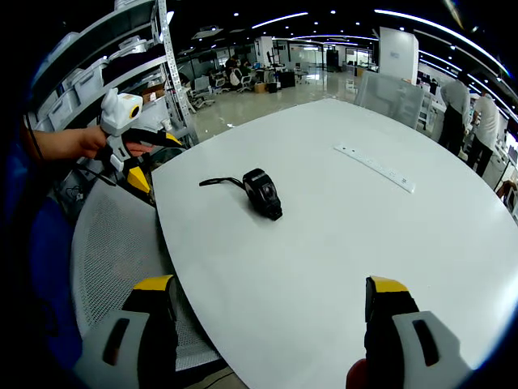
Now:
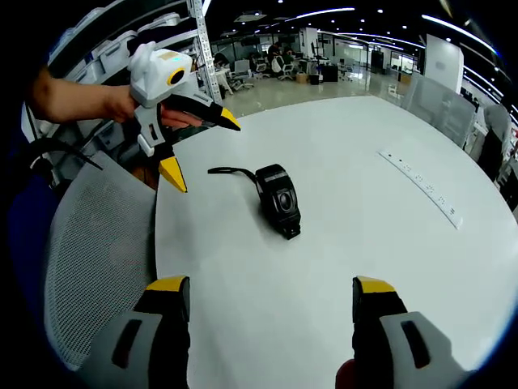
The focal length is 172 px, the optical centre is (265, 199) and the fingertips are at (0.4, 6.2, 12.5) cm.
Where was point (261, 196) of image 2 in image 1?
[249, 193]
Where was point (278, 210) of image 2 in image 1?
[265, 199]
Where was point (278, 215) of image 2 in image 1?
[264, 203]
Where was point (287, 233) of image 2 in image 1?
[273, 216]
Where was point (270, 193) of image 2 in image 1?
[257, 188]
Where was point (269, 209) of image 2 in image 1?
[257, 201]
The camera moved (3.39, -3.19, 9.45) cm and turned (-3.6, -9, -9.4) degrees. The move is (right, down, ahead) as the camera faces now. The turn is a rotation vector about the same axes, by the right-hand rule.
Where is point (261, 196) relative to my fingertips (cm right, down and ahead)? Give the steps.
In image 1: (249, 193)
Lens distortion: small
With the camera's turn undone = (249, 193) rotated by (3.6, 9, 9.4) degrees = (278, 182)
Shift in x = 278 − 261 = 17 px
Pixels from centre = 278 − 265 = 13 px
Depth = (focal length × move right − pixels from centre × move ahead) ÷ shift = (172 × 3.39 − 13 × 9.45) ÷ 17 = (583.08 − 122.85) ÷ 17 = 460.23 ÷ 17 = 27.1 cm
Right of the camera = (x − centre x) × depth ÷ focal length = (261 − 265) × 27.1 ÷ 172 = -0.6 cm
Down from the camera = (y − centre y) × depth ÷ focal length = (196 − 199) × 27.1 ÷ 172 = -0.5 cm
From the fingertips = (right, down, depth) − fingertips = (-0.6, -0.5, 27.1) − (0.4, 6.2, 12.5) = (-1.0, -6.7, 14.6) cm
Between the fingers? no
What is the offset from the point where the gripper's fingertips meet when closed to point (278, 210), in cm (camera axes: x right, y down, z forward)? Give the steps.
In image 1: (265, 199)
Lens distortion: small
With the camera's turn undone = (265, 199) rotated by (3.6, 9, 9.4) degrees = (293, 190)
Shift in y = 190 − 210 = -20 px
Pixels from centre = 190 − 199 = -9 px
Depth = (focal length × move down − pixels from centre × move ahead) ÷ shift = (172 × (-3.19) − (-9) × 9.45) ÷ (-20) = (-548.68 − (-85.05)) ÷ (-20) = -463.63 ÷ (-20) = 23.2 cm
Right of the camera = (x − centre x) × depth ÷ focal length = (278 − 265) × 23.2 ÷ 172 = 1.8 cm
Down from the camera = (y − centre y) × depth ÷ focal length = (210 − 199) × 23.2 ÷ 172 = 1.5 cm
From the fingertips = (right, down, depth) − fingertips = (1.8, 1.5, 23.2) − (0.4, 6.2, 12.5) = (1.4, -4.7, 10.7) cm
Between the fingers? no
